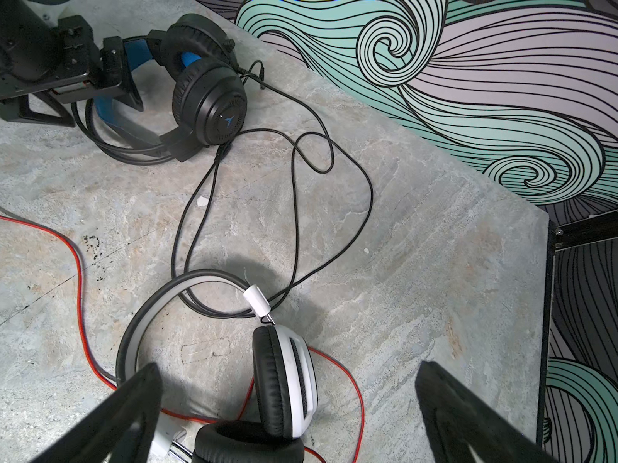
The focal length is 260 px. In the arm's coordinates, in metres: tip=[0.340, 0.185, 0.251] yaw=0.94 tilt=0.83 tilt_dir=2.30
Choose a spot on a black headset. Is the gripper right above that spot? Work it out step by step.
Black headset: pixel (192, 49)
Spot straight below the gripper: (243, 342)
Offset right in the image ≈ -0.082 m
Offset up in the image ≈ 0.314 m
Image right, in the arm's axes = (cos(yaw), sin(yaw)) = (cos(0.94), sin(0.94)) = (0.590, 0.808)
Image up, in the arm's axes = (-sin(yaw), cos(yaw)) = (-0.808, 0.590)
Move = offset right × image right + offset up × image up = -0.082 × (0.590, 0.808) + 0.314 × (-0.808, 0.590) = (-0.302, 0.119) m
New position = tip + move = (0.340, 0.185) + (-0.302, 0.119) = (0.038, 0.304) m
Length of the move = √((-0.302)² + 0.119²) = 0.325 m
Lined up (within 0.02 m)? 0.325 ≥ 0.02, so no
